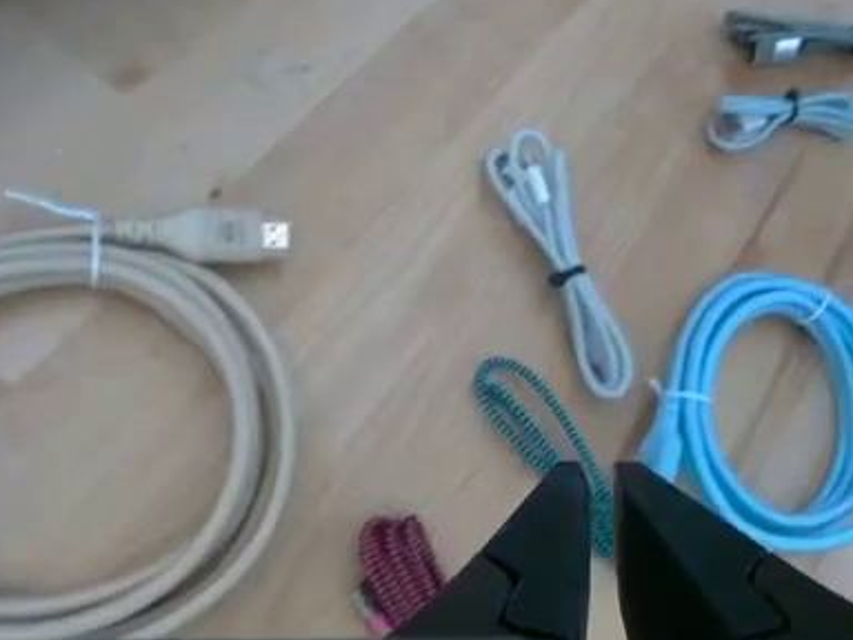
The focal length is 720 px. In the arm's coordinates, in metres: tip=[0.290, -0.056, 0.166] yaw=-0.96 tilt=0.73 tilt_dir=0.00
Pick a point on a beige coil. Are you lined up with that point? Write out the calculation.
Beige coil: at (34, 443)
Where the gripper would land if lowered vertically: (338, 511)
Gap right in the image ≈ -0.096 m
Gap up in the image ≈ 0.020 m
Image right, in the arm's axes = (cos(yaw), sin(yaw)) = (cos(-0.96), sin(-0.96)) = (0.574, -0.819)
Image up, in the arm's axes = (-sin(yaw), cos(yaw)) = (0.819, 0.574)
Move = gap right × image right + gap up × image up = -0.096 × (0.574, -0.819) + 0.020 × (0.819, 0.574) = (-0.039, 0.090) m
Goal = tip + move = (0.290, -0.056) + (-0.039, 0.090) = (0.251, 0.034) m
Distance to move = √((-0.039)² + 0.090²) = 0.098 m
Lined up (within 0.02 m)? 0.098 ≥ 0.02, so no
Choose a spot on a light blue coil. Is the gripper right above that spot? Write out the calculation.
Light blue coil: at (794, 410)
Where the gripper would land if lowered vertically: (338, 511)
Gap right in the image ≈ 0.221 m
Gap up in the image ≈ 0.052 m
Image right, in the arm's axes = (cos(yaw), sin(yaw)) = (cos(-0.96), sin(-0.96)) = (0.574, -0.819)
Image up, in the arm's axes = (-sin(yaw), cos(yaw)) = (0.819, 0.574)
Move = gap right × image right + gap up × image up = 0.221 × (0.574, -0.819) + 0.052 × (0.819, 0.574) = (0.169, -0.151) m
Goal = tip + move = (0.290, -0.056) + (0.169, -0.151) = (0.459, -0.207) m
Distance to move = √(0.169² + (-0.151)²) = 0.227 m
Lined up (within 0.02 m)? 0.227 ≥ 0.02, so no
